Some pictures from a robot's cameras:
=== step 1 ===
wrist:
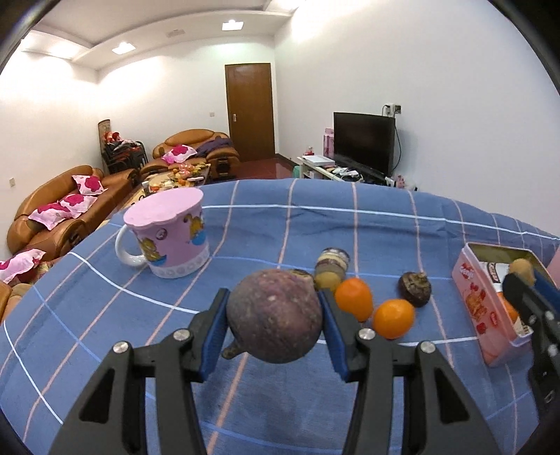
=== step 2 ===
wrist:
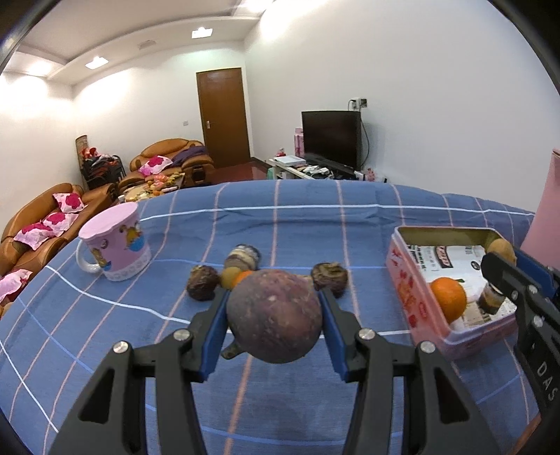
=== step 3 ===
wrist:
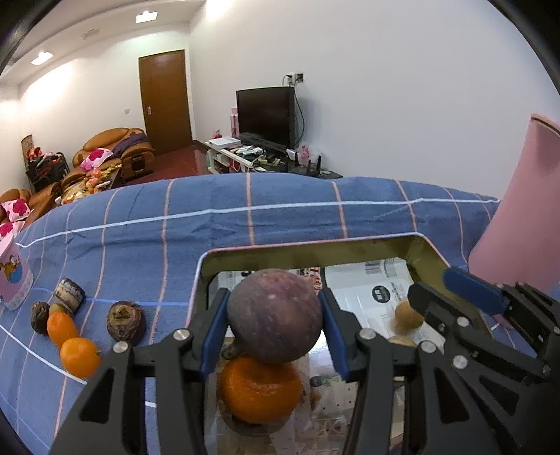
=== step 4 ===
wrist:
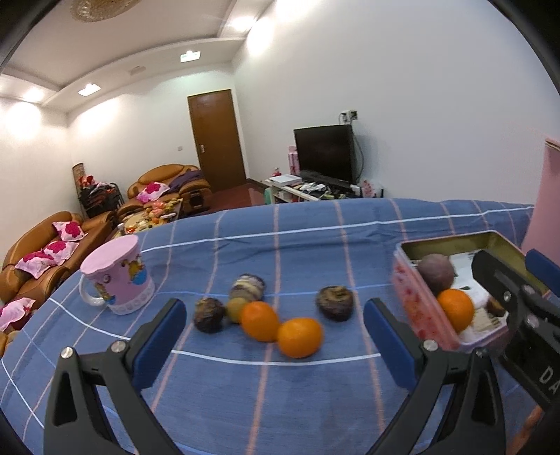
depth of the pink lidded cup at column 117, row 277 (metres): 0.22
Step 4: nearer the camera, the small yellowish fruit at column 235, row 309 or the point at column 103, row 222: small yellowish fruit at column 235, row 309
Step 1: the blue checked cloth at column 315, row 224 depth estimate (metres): 0.28
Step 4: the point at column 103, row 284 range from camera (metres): 0.21
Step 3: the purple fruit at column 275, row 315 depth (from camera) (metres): 0.08
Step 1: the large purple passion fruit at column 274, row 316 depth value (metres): 0.08
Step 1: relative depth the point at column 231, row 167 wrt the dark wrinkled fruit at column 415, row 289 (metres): 2.86
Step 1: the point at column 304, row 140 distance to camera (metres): 2.91
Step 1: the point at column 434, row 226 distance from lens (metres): 0.24
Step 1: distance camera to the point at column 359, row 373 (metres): 0.06
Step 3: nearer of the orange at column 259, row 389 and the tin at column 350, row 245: orange
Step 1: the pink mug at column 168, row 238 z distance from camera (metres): 0.21
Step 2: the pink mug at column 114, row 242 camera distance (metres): 0.22
